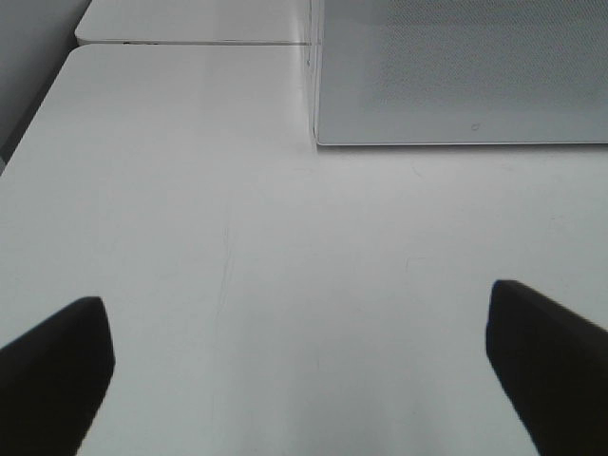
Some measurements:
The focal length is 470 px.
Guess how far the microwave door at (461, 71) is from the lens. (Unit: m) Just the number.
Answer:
0.449
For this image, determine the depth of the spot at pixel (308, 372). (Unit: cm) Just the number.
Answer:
36.1
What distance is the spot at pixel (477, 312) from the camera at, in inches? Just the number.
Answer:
15.6
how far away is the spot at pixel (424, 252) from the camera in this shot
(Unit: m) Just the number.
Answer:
0.438
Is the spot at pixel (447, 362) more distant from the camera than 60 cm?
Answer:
no
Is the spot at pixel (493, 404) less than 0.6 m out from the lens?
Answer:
yes
